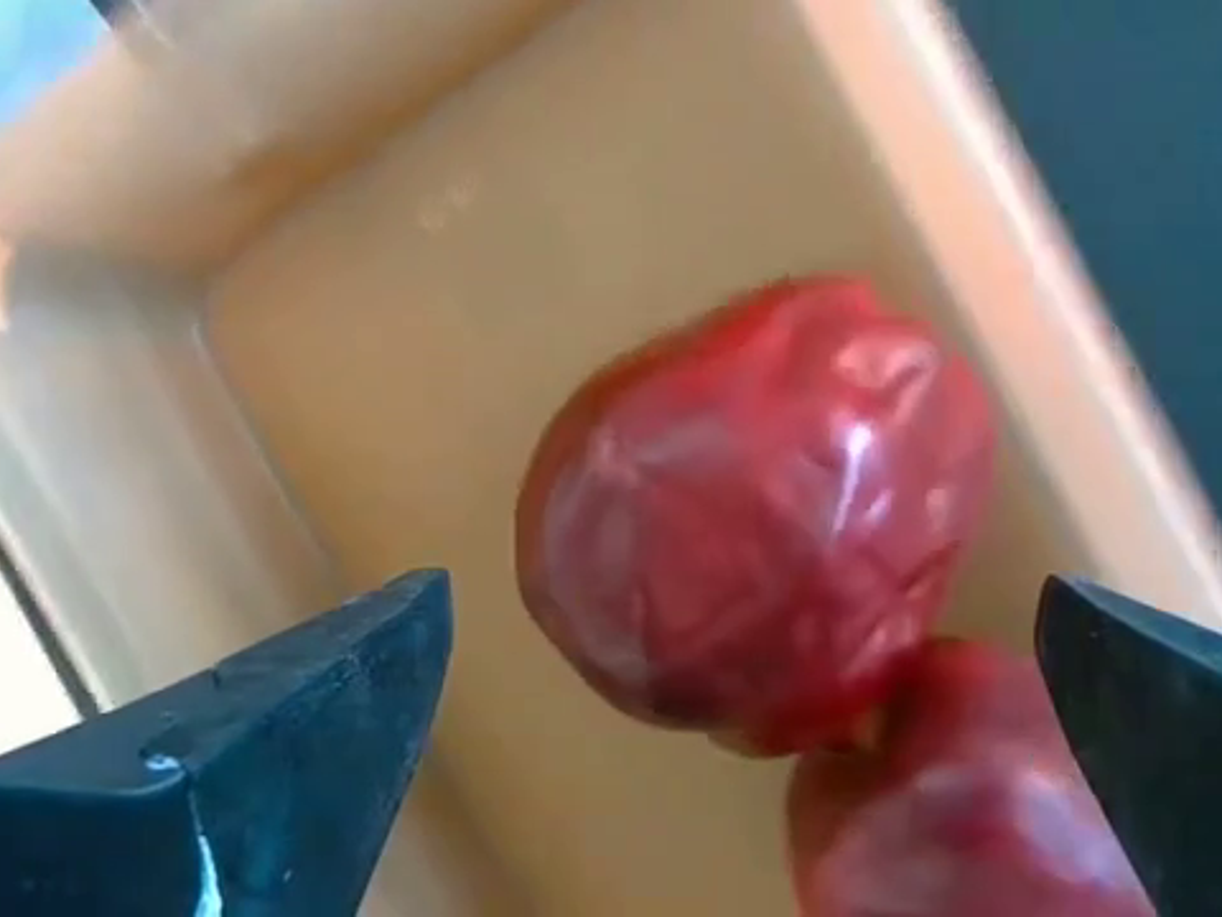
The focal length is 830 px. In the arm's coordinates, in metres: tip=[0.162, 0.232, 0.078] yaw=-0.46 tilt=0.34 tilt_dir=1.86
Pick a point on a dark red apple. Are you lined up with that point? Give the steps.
Dark red apple: at (759, 472)
Going straight down, the gripper lands at: (777, 564)
Offset right in the image ≈ -0.003 m
Offset up in the image ≈ 0.015 m
Image right, in the arm's axes = (cos(yaw), sin(yaw)) = (cos(-0.46), sin(-0.46)) = (0.896, -0.444)
Image up, in the arm's axes = (-sin(yaw), cos(yaw)) = (0.444, 0.896)
Move = offset right × image right + offset up × image up = -0.003 × (0.896, -0.444) + 0.015 × (0.444, 0.896) = (0.004, 0.015) m
Target = tip + move = (0.162, 0.232) + (0.004, 0.015) = (0.166, 0.247) m
Distance to move = √(0.004² + 0.015²) = 0.016 m
Lined up (within 0.02 m)? 0.016 < 0.02, so yes
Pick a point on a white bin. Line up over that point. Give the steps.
White bin: at (268, 284)
Going straight down, the gripper lands at: (777, 564)
Offset right in the image ≈ -0.142 m
Offset up in the image ≈ 0.058 m
Image right, in the arm's axes = (cos(yaw), sin(yaw)) = (cos(-0.46), sin(-0.46)) = (0.896, -0.444)
Image up, in the arm's axes = (-sin(yaw), cos(yaw)) = (0.444, 0.896)
Move = offset right × image right + offset up × image up = -0.142 × (0.896, -0.444) + 0.058 × (0.444, 0.896) = (-0.101, 0.115) m
Target = tip + move = (0.162, 0.232) + (-0.101, 0.115) = (0.061, 0.347) m
Distance to move = √((-0.101)² + 0.115²) = 0.153 m
Lined up to begin with (within 0.02 m)? 0.153 ≥ 0.02, so no
